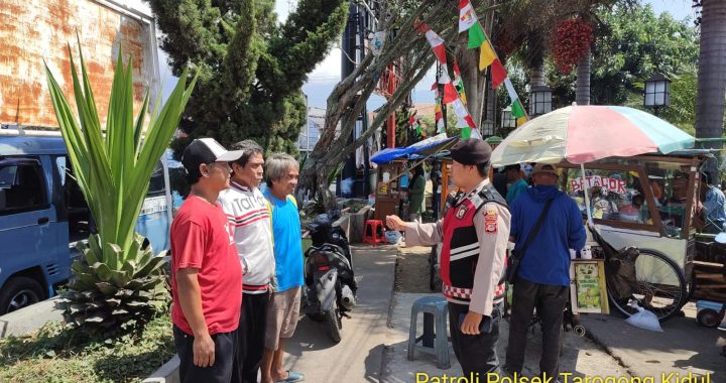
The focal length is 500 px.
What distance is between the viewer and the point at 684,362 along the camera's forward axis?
4.39m

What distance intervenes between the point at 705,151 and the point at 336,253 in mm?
3802

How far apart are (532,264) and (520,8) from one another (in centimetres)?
693

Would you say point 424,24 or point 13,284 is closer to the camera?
point 13,284

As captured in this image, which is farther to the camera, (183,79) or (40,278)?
(40,278)

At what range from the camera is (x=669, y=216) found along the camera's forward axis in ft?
18.2

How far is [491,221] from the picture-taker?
2.62 meters

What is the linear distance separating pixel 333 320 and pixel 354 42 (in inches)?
442

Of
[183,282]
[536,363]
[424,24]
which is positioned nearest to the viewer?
[183,282]

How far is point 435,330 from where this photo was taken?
14.3ft

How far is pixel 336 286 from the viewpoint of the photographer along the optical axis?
475 cm

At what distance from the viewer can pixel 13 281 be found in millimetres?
4977

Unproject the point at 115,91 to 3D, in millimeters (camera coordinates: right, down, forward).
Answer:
(-1883, -763, 3791)

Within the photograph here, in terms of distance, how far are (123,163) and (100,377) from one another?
1.53 metres

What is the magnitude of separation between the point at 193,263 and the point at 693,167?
5150 mm

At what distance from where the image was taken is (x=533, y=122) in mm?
4449

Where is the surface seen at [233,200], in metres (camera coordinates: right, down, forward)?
(-0.79, 0.05, 3.03)

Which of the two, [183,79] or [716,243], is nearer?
[183,79]

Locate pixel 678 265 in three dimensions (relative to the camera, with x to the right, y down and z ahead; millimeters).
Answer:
(3290, 774, 5203)

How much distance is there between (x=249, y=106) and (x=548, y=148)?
18.7ft

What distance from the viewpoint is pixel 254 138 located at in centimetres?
862

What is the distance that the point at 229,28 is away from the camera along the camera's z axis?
8375 mm

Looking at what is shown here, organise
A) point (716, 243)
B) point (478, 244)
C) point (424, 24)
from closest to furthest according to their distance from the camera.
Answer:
point (478, 244) < point (716, 243) < point (424, 24)
